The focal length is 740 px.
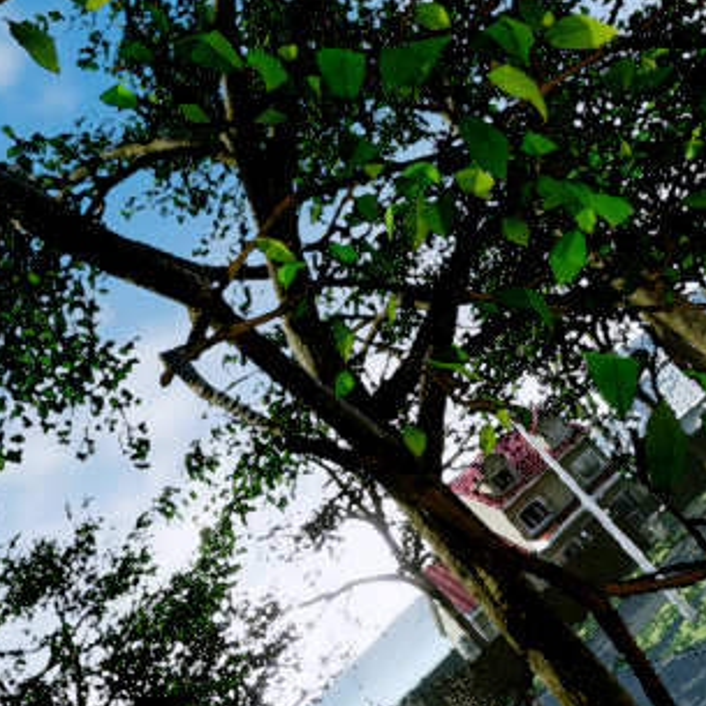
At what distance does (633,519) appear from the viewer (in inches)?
1752

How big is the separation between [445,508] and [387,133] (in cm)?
3730

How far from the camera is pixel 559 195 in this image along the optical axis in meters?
1.16

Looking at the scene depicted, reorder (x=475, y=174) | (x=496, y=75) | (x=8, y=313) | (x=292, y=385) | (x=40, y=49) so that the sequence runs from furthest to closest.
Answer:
(x=8, y=313), (x=292, y=385), (x=40, y=49), (x=475, y=174), (x=496, y=75)

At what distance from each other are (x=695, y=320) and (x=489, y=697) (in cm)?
2315

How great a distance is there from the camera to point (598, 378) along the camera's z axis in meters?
0.87

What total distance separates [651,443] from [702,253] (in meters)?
3.71

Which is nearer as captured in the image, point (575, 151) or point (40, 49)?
point (40, 49)

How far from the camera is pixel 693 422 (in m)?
54.8

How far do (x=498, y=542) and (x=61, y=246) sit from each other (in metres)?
1.98

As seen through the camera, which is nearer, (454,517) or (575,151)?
(454,517)

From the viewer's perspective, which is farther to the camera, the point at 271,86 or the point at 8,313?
the point at 8,313

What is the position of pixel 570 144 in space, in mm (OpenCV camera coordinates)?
(2306, -2246, 7564)

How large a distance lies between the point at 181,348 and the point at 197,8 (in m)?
1.32

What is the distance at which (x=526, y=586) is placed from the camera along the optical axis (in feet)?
17.6

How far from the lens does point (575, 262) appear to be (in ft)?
4.24

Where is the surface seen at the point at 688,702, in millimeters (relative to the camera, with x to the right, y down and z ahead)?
(7342, 7390, 17619)

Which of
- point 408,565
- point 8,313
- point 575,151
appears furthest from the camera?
point 408,565

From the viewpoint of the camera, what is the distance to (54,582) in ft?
67.3

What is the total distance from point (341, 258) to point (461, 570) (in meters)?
4.53

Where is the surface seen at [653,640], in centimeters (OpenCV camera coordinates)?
(914, 839, 2416)

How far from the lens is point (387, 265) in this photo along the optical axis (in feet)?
6.40

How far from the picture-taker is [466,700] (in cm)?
4034
